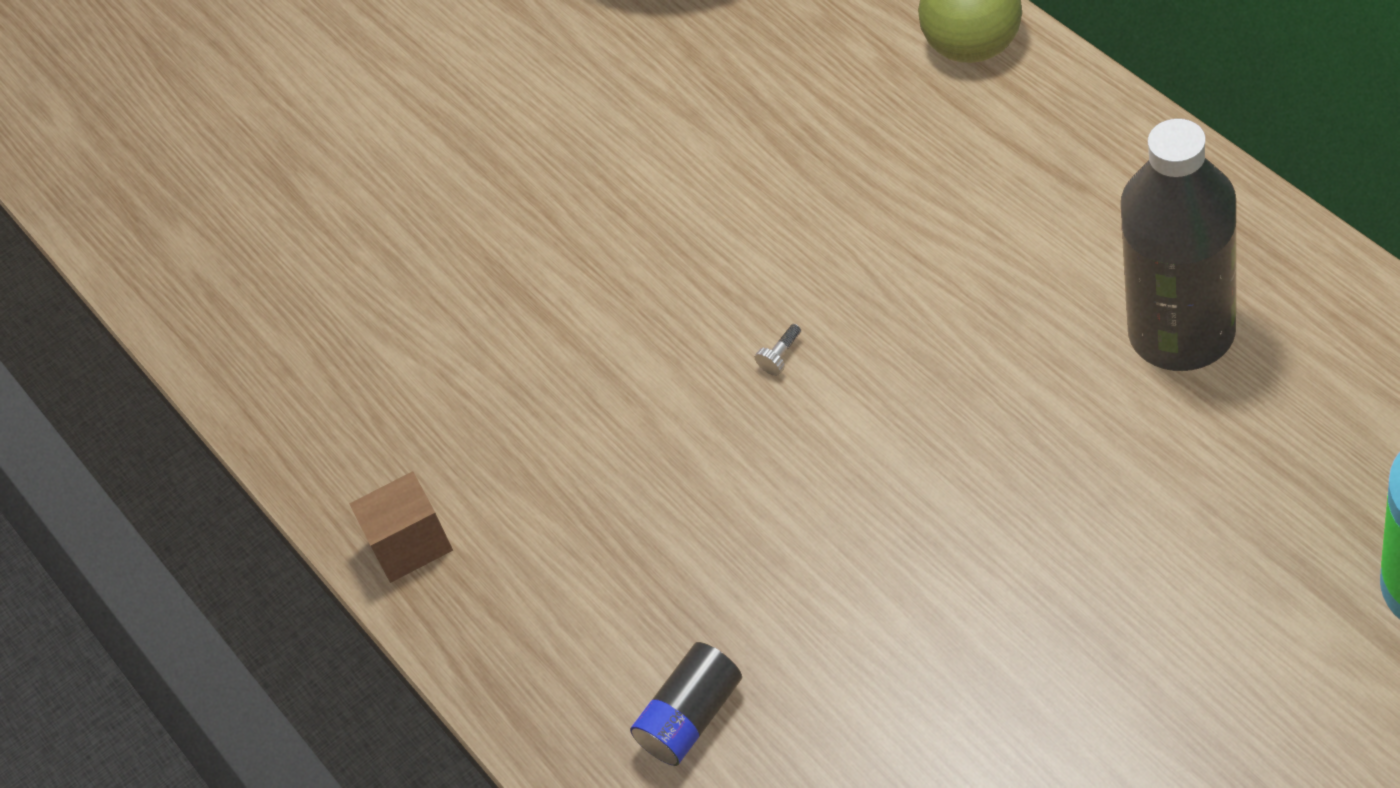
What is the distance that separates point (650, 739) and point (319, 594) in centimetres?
93.3

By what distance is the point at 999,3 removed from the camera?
5.065 ft

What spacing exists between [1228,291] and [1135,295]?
2.05 inches

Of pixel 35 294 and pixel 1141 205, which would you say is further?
pixel 35 294

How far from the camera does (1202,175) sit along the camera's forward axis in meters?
1.311

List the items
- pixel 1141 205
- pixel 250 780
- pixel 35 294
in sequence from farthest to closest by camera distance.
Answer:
pixel 35 294, pixel 1141 205, pixel 250 780

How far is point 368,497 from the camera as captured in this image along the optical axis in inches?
55.63

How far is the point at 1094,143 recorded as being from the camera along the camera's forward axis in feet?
5.017

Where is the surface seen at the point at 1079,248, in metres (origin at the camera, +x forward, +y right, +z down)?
(1.482, 0.233, -0.089)

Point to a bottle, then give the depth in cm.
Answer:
(1179, 252), 132.8 cm

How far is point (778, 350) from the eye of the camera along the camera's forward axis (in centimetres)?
146.0

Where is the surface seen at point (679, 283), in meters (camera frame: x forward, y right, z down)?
(1.521, -0.013, -0.070)

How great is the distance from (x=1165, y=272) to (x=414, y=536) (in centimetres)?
45.4

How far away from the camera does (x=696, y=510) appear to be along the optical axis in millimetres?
1417

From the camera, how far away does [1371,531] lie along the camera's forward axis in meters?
1.330

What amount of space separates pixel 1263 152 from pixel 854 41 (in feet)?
2.100

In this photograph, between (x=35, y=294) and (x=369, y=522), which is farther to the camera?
(x=35, y=294)

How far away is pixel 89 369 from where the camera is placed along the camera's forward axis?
239.1cm

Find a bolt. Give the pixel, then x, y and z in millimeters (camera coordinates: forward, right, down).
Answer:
(774, 355), at (1452, 45, -23)
